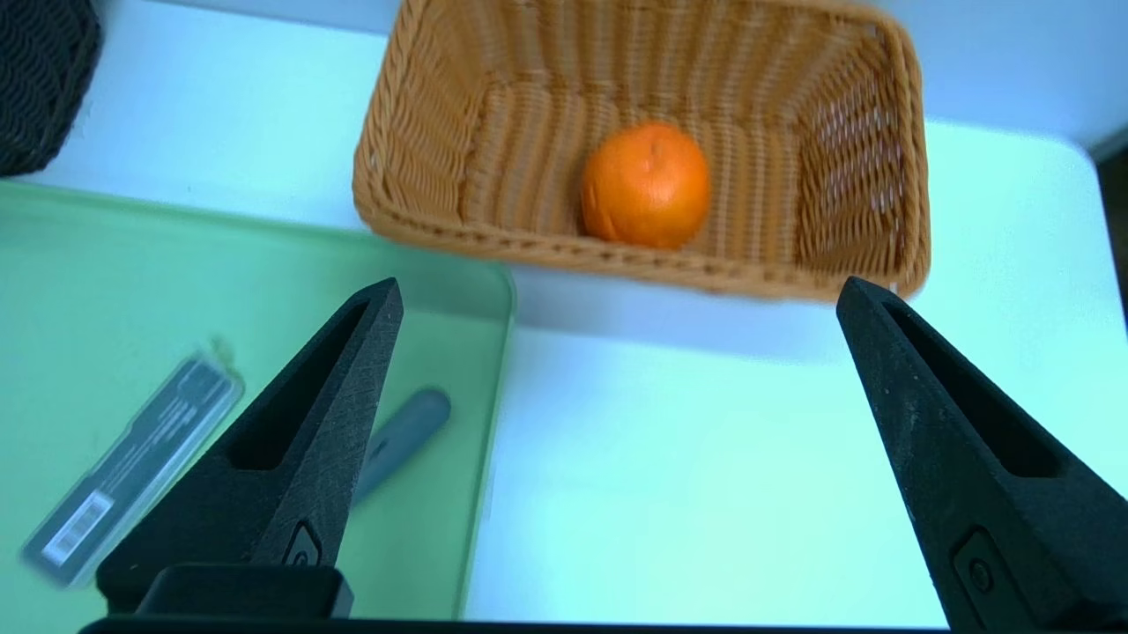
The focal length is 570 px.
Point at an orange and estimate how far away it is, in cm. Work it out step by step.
Location: (646, 185)
Opposite edges: (581, 186), (710, 186)
Span in the image = 710 - 581 = 129 px
True span ~ 7.1 cm
Distance = focal length * true span / span in the image = 570 * 7.1 / 129 = 31.4 cm
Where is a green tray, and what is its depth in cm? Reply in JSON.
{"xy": [106, 264], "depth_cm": 35.1}
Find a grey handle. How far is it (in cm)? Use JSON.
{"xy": [406, 432], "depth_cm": 31.0}
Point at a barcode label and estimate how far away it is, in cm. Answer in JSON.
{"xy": [77, 527], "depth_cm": 29.0}
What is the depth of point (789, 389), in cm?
35.4
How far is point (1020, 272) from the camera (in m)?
0.391
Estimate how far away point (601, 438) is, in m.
0.337
